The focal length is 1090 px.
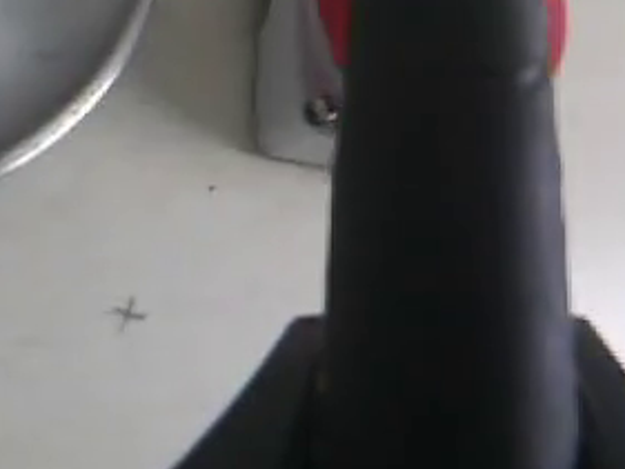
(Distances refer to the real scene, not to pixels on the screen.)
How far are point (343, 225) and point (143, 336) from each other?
21.6cm

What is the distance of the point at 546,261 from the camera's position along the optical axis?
84 millimetres

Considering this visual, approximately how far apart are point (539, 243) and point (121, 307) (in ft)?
0.73

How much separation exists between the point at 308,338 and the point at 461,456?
0.099ft

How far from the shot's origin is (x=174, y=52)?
1.047 ft

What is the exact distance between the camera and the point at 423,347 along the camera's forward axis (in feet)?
0.26

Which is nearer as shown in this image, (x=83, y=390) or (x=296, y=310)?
(x=83, y=390)

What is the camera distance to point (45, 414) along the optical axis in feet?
0.91

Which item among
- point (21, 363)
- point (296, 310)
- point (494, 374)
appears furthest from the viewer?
point (296, 310)

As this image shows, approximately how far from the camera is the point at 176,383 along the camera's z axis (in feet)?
0.98

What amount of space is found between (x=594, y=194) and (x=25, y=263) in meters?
0.23

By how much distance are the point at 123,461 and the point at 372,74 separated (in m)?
0.22

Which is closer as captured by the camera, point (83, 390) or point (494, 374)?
point (494, 374)

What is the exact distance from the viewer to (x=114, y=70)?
28.5cm

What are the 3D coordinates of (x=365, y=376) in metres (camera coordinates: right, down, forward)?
(0.004, 0.010, 0.082)

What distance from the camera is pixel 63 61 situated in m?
0.28

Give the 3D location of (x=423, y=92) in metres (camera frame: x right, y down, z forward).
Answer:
(0.009, -0.011, 0.086)

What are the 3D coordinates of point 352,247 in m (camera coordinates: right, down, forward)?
(0.003, 0.001, 0.086)

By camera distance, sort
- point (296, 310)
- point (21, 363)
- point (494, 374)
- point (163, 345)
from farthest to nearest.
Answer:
point (296, 310)
point (163, 345)
point (21, 363)
point (494, 374)

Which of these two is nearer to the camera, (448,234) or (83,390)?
(448,234)

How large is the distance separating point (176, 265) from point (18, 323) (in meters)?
0.05

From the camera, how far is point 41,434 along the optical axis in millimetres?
277

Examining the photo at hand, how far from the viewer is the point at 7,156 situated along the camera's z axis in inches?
10.45
